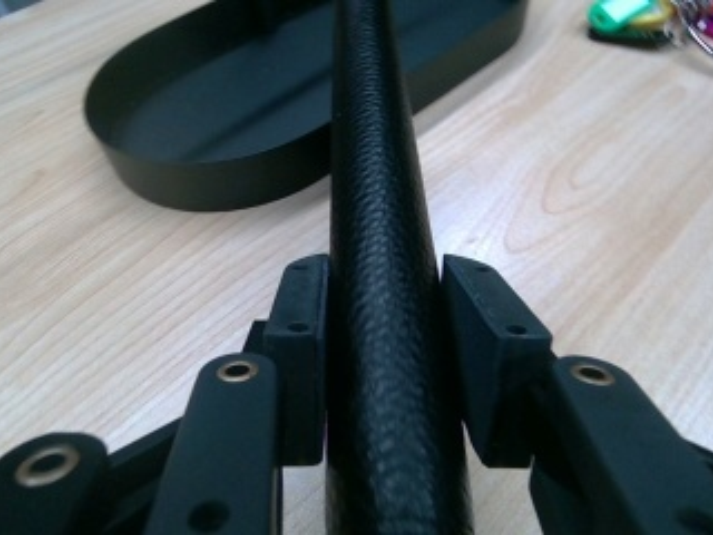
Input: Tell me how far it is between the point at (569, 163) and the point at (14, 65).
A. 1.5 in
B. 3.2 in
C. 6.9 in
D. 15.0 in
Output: D
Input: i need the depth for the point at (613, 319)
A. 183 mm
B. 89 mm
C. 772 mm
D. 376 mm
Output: A
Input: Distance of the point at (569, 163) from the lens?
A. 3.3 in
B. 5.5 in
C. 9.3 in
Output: C
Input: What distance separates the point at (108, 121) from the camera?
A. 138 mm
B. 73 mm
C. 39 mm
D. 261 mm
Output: D
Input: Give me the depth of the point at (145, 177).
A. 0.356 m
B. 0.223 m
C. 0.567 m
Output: B
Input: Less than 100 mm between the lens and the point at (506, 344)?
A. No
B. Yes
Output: B
